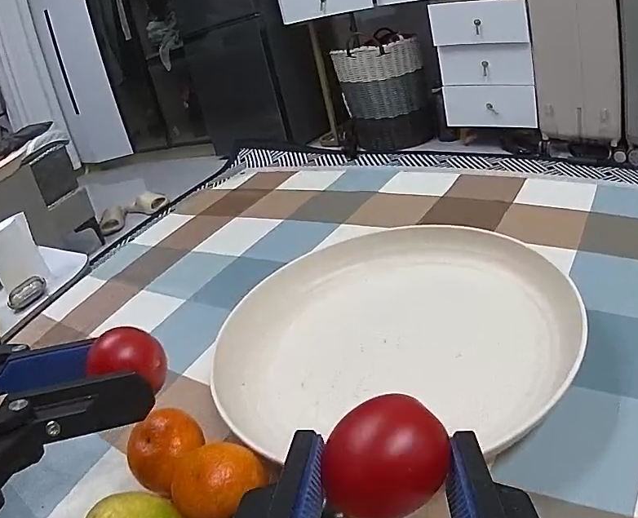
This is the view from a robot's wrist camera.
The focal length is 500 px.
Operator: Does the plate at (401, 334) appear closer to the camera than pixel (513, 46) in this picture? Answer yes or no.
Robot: yes
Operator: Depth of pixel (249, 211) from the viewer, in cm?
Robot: approx. 52.5 centimetres
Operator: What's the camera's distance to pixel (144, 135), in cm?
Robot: approx. 305.3 centimetres
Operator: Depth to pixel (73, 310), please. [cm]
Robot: approx. 44.1 centimetres
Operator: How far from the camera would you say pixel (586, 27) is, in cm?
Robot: approx. 140.8 centimetres
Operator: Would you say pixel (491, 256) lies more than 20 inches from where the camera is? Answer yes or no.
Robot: no
